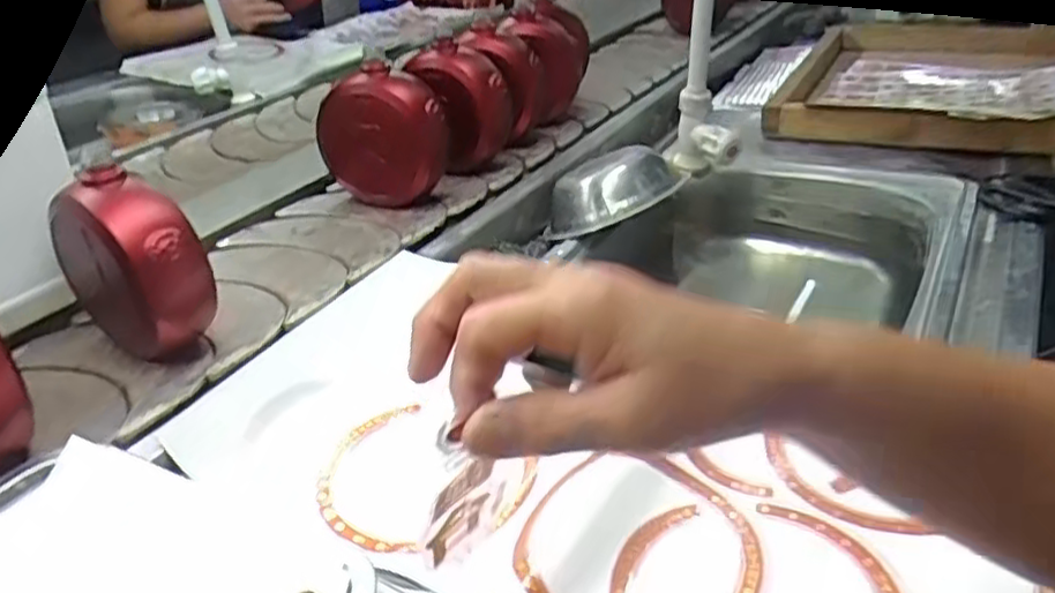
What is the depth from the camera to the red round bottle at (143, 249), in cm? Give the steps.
Edges: (77, 177), (189, 345)
Physical size across the view ≈ 15.2 cm
Size in the image = √((189 − 77)² + (345 − 177)²) = 202 px
Focal length ≈ 800 px
Depth = focal length × physical size ÷ size in the image = 800 × 15.2 ÷ 202 = 60.2 cm
